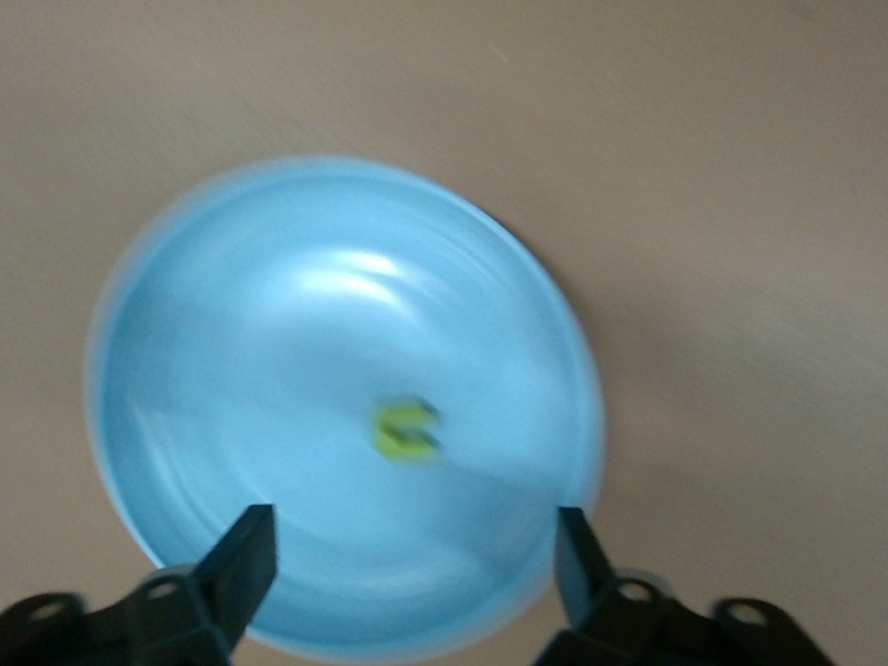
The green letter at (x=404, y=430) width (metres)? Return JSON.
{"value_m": 0.024}
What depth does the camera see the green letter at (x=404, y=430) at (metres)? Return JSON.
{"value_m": 0.221}
